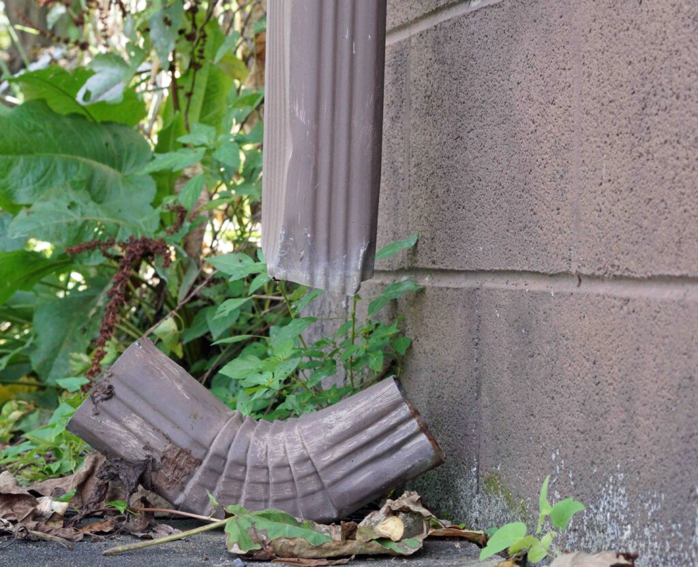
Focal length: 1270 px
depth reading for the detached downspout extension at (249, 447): 91.5 centimeters
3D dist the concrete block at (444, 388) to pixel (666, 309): 24.6 centimeters
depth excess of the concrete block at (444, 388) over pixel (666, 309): 21.1 centimeters
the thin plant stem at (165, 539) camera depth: 86.2 centimeters
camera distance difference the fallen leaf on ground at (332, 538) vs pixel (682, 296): 12.7 centimeters
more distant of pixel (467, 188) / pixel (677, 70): pixel (467, 188)
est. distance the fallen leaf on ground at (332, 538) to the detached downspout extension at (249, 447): 11.1 centimeters
